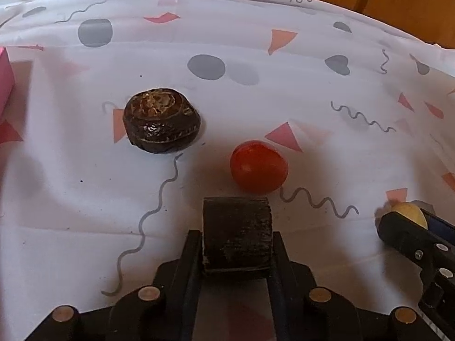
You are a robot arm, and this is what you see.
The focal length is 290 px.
is the dark log at 237,235 over 60 mm wide
Yes or no?
no
How far does the tomato at 258,166 lie from the point of view of this shot?
142 mm
